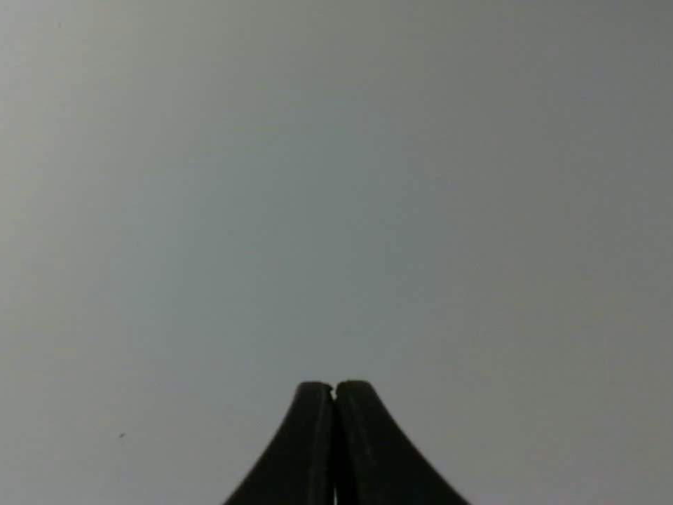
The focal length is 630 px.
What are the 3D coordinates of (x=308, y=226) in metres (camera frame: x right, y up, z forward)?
(-0.015, 0.014, 0.332)

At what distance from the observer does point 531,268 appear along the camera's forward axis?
33.6 centimetres

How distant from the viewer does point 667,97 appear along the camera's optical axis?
1.131 ft

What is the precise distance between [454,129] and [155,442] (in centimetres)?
22.5

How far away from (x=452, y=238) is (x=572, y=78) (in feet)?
0.347

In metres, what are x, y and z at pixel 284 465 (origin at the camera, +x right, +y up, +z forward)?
(-0.007, -0.028, 0.084)

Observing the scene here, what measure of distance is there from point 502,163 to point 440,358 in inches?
4.21

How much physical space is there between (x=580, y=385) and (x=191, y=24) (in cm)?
27.8

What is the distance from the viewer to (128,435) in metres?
0.324

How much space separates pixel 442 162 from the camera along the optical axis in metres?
0.336

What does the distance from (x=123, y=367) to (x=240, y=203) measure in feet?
0.344

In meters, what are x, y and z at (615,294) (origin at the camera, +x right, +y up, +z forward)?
(0.145, -0.022, 0.337)

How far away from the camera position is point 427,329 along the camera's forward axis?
33.1cm

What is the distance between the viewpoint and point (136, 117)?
0.335 m

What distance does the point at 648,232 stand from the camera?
0.340m

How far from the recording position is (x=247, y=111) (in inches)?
13.20

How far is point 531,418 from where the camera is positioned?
33.0cm

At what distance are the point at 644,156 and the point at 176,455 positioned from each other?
0.289 meters
